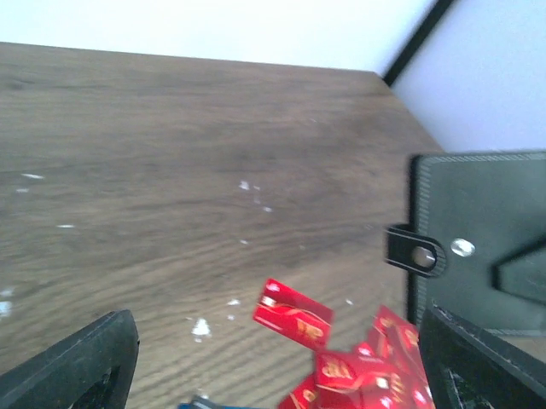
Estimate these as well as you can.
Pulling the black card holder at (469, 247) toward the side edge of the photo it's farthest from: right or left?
left

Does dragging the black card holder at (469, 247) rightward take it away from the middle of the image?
yes

